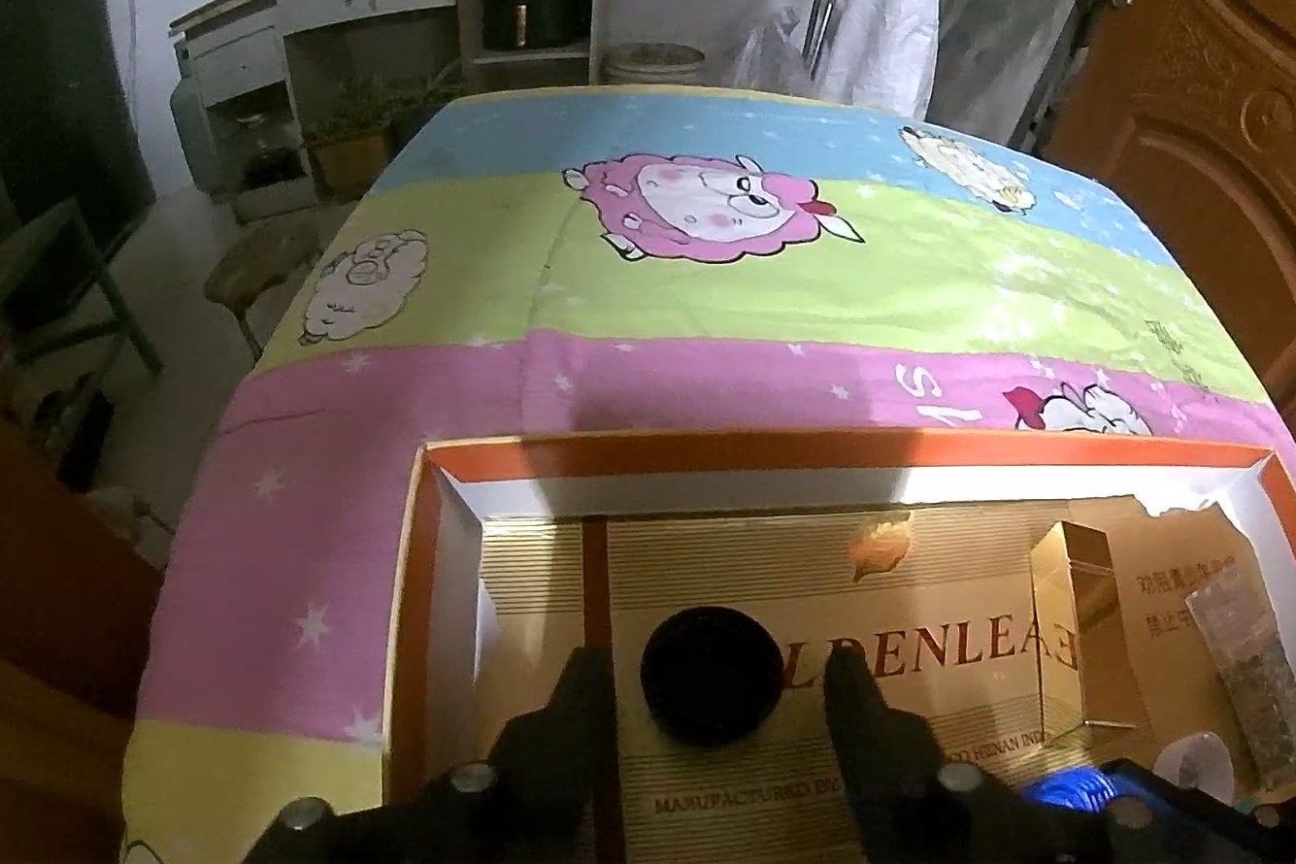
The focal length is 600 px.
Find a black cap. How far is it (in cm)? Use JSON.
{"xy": [709, 664], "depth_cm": 12.3}
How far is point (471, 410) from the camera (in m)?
0.166
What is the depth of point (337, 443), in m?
0.153
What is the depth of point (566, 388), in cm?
17.4
